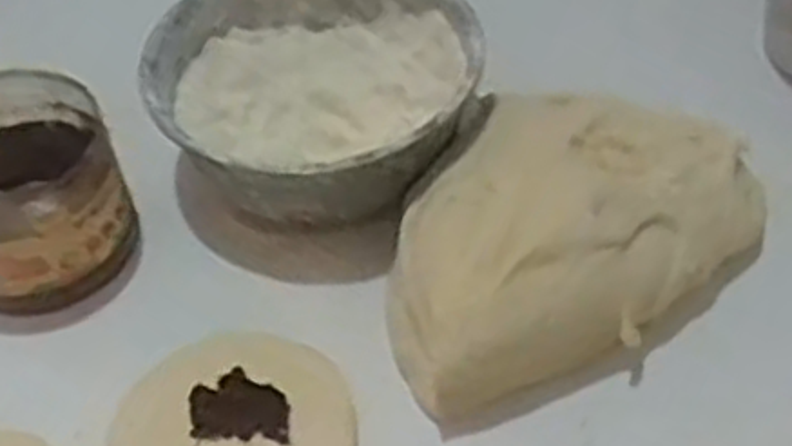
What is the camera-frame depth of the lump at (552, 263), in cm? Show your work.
Opposite edges: (394, 251), (759, 251)
Actual size across the line of sight ≈ 21.0 cm
Size in pixels = 759 - 394 = 365 px
Focal length ≈ 1190 px
Depth = focal length * actual size / size in pixels = 1190 * 21.0 / 365 = 68.5 cm
